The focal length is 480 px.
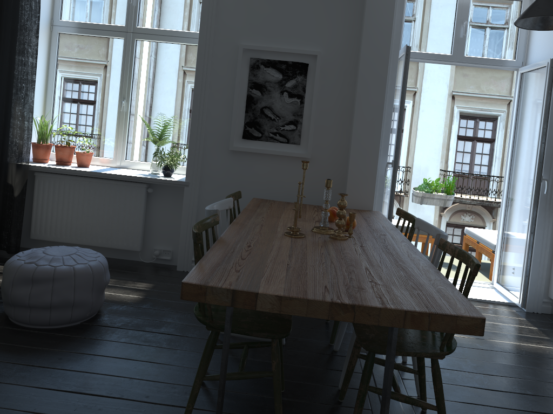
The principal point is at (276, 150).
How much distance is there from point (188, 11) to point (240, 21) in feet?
2.56

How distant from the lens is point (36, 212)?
417 cm

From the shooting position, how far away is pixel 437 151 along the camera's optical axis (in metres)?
12.0

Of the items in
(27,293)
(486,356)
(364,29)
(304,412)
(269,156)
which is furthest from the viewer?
(269,156)

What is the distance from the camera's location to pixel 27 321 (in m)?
2.71

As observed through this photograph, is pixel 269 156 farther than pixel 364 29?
Yes

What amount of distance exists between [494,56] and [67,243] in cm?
2457

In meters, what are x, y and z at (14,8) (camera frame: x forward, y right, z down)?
(3.97, -2.18, -1.19)

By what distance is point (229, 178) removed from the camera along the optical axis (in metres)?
4.04

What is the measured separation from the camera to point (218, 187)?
4044 mm

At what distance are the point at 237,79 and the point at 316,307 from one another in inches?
105

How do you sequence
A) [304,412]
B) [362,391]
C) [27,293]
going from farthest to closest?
[27,293] > [304,412] > [362,391]

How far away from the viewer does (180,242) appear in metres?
4.05

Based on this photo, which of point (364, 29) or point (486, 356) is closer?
point (486, 356)

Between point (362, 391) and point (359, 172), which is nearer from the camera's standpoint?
point (362, 391)

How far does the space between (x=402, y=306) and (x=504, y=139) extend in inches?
460

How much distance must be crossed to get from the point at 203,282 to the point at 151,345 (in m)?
1.29

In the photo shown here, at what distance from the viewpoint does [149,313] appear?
122 inches

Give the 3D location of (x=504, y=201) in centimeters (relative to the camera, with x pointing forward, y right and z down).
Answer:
(432, 207, 46)

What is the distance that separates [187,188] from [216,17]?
147cm

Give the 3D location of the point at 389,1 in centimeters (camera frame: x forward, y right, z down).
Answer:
(371, 88, -117)

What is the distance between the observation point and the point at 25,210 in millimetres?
4271

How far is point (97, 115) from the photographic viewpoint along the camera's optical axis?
4.59m
